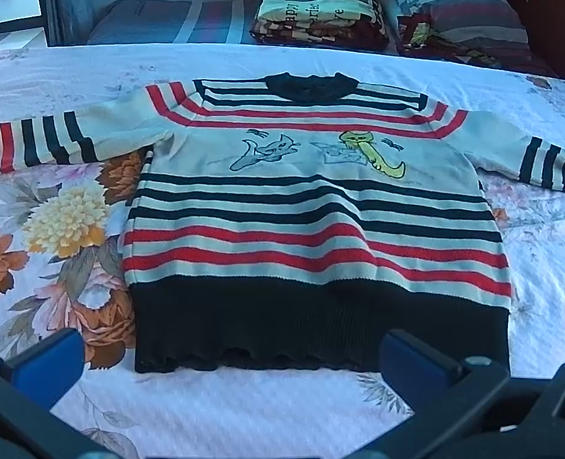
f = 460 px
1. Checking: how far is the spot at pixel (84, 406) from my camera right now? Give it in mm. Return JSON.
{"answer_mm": 327}
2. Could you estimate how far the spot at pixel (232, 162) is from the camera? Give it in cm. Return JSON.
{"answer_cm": 58.0}
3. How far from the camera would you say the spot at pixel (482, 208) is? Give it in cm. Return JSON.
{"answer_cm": 53.5}
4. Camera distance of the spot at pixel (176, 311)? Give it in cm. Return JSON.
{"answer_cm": 39.9}
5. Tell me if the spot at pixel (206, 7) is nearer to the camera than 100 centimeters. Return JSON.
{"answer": false}
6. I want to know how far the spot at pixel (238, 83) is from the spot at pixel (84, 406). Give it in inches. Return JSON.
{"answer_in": 22.8}
